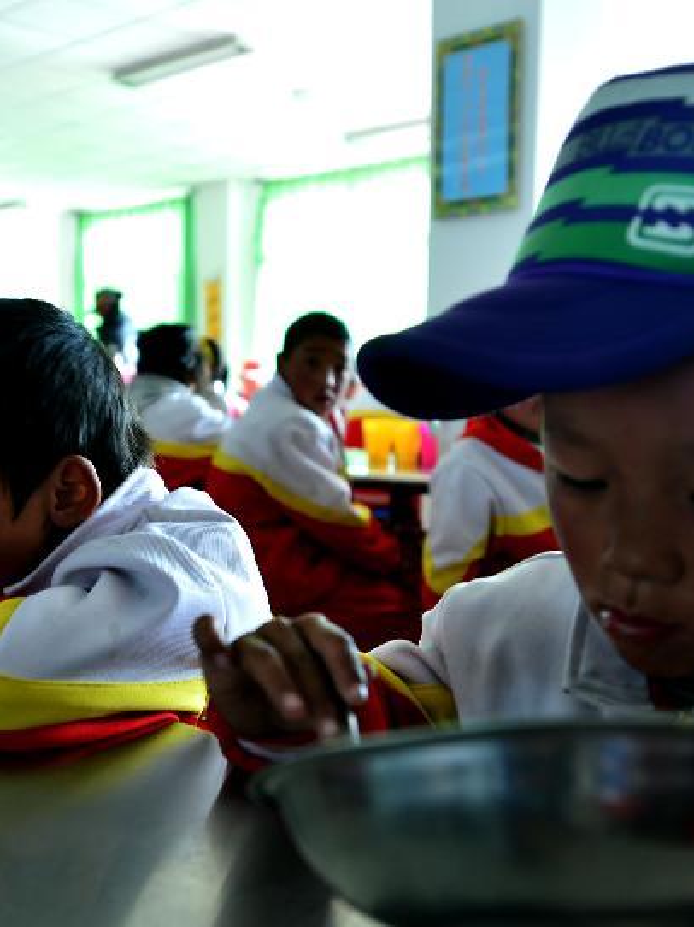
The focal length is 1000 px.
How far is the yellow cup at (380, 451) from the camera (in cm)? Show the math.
Edge pixels: (378, 424), (378, 472)
Actual span ≈ 24.1 cm
Apparent span = 472 - 424 = 48 px
Depth = focal length · actual span / apparent span = 1000 · 24.1 / 48 = 502.1 cm
